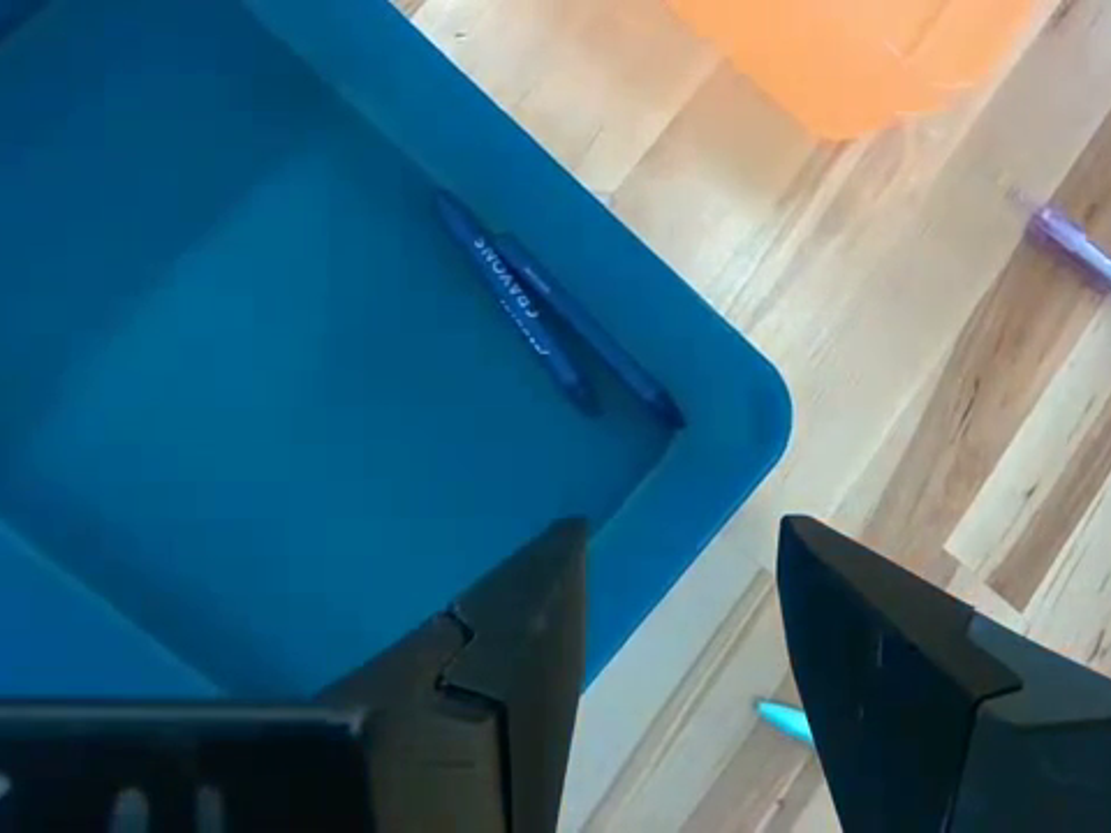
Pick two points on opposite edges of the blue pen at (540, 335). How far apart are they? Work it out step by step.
Actual size ≈ 9.0 cm
Edges: (439, 192), (595, 414)
Size in pixels = √((595 − 439)² + (414 − 192)²) = 271 px
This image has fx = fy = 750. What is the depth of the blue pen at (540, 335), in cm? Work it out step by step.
Distance = focal length × actual size / size in pixels = 750 × 9.0 / 271 = 24.9 cm
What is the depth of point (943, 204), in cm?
29.1
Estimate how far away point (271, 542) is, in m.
0.238
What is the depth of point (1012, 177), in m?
0.298
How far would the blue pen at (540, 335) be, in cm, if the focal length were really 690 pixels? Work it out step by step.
Distance = focal length × actual size / size in pixels = 690 × 9.0 / 271 = 22.9 cm
